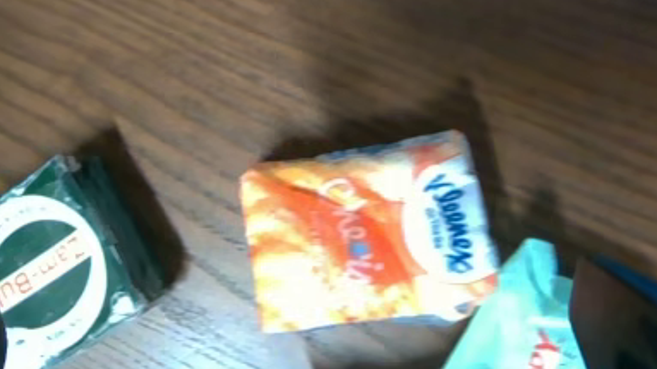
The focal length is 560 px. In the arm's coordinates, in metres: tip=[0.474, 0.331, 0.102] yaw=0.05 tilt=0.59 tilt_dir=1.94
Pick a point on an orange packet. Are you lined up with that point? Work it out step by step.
Orange packet: pixel (371, 248)
Where the gripper would land: (320, 266)
Error right in the picture ≈ 0.015 m
Error up in the picture ≈ 0.006 m
Picture right, in the arm's axes = (cos(yaw), sin(yaw)) = (cos(0.05), sin(0.05)) = (0.999, 0.050)
Picture up, in the arm's axes = (-sin(yaw), cos(yaw)) = (-0.050, 0.999)
Move = error right × picture right + error up × picture up = 0.015 × (0.999, 0.050) + 0.006 × (-0.050, 0.999) = (0.015, 0.007) m
Goal = tip + move = (0.474, 0.331) + (0.015, 0.007) = (0.489, 0.338) m
Distance to move = √(0.015² + 0.007²) = 0.017 m
Lined up (within 0.02 m)? 0.017 < 0.02, so yes
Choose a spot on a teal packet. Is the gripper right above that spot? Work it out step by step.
Teal packet: pixel (52, 249)
Where the gripper would land: (320, 266)
Error right in the picture ≈ -0.095 m
Error up in the picture ≈ 0.001 m
Picture right, in the arm's axes = (cos(yaw), sin(yaw)) = (cos(0.05), sin(0.05)) = (0.999, 0.050)
Picture up, in the arm's axes = (-sin(yaw), cos(yaw)) = (-0.050, 0.999)
Move = error right × picture right + error up × picture up = -0.095 × (0.999, 0.050) + 0.001 × (-0.050, 0.999) = (-0.095, -0.004) m
Goal = tip + move = (0.474, 0.331) + (-0.095, -0.004) = (0.379, 0.327) m
Distance to move = √((-0.095)² + (-0.004)²) = 0.095 m
Lined up (within 0.02 m)? 0.095 ≥ 0.02, so no
